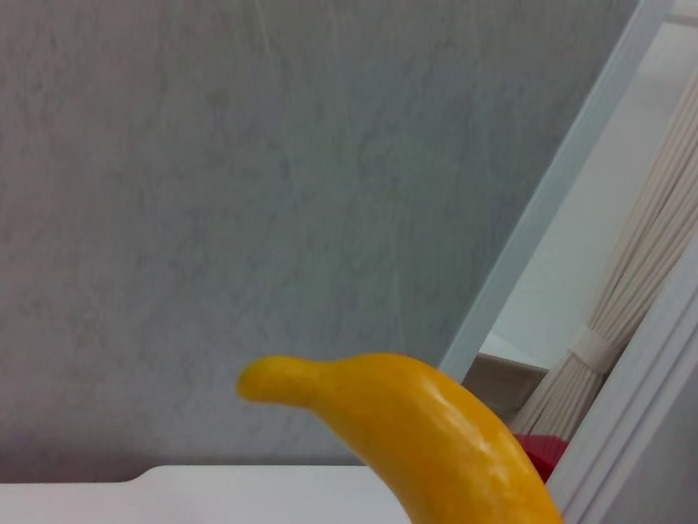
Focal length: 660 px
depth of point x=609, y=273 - 302 cm
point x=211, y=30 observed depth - 52 cm
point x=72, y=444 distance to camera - 62 cm
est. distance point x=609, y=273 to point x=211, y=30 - 283 cm
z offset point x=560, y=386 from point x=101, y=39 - 271 cm
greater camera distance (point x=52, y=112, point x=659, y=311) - point x=659, y=311
